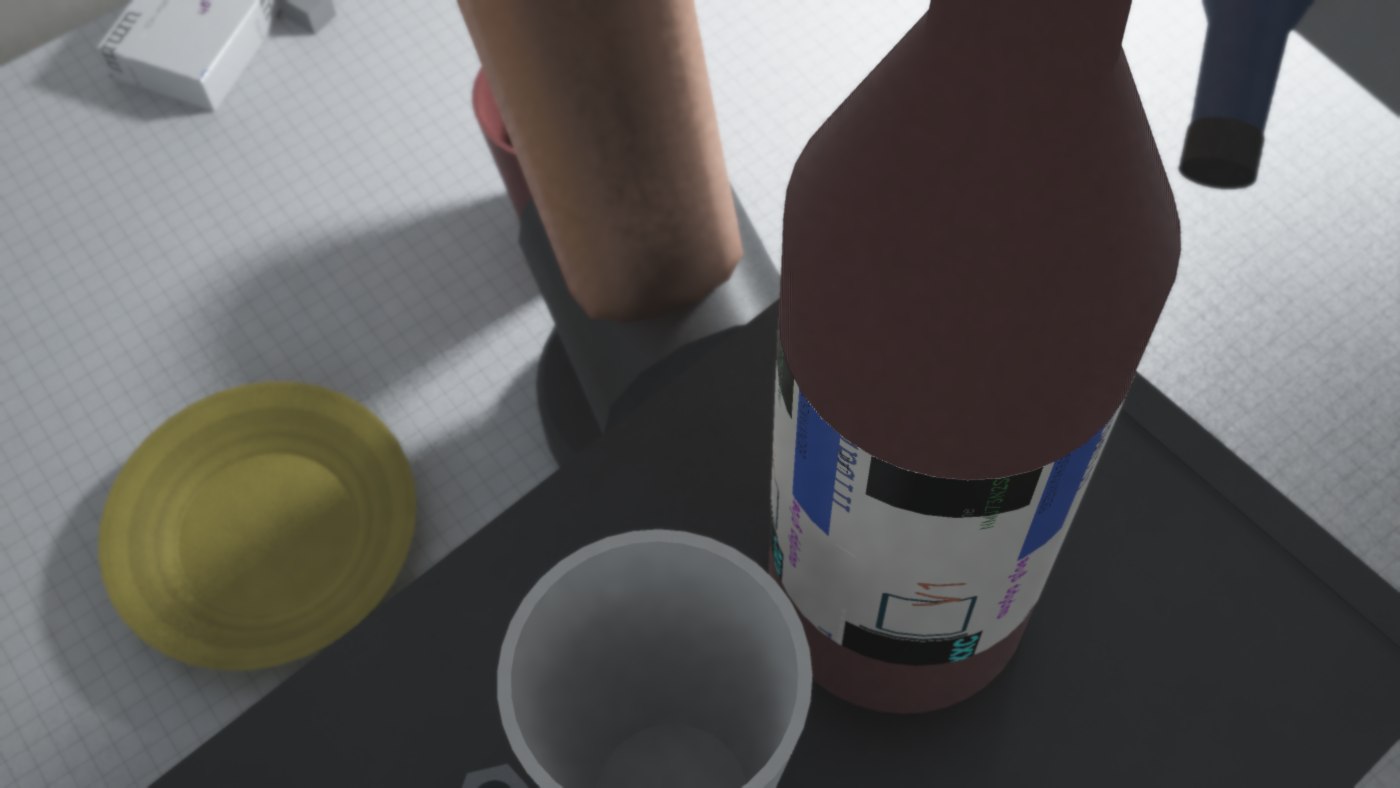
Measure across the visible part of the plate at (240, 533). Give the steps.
Actual size: about 15.7 cm
Edge pixels: (109, 596), (404, 455)
Size in the image = sqrt((404 - 109)^2 + (596 - 455)^2) = 327 px
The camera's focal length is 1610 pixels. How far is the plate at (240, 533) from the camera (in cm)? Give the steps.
Depth = focal length * actual size / size in the image = 1610 * 15.7 / 327 = 77.3 cm
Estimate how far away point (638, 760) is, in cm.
44.5
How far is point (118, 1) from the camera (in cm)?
140.9
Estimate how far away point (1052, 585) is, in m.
0.472
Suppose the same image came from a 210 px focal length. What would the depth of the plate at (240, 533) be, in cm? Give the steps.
Depth = focal length * actual size / size in the image = 210 * 15.7 / 327 = 10.1 cm
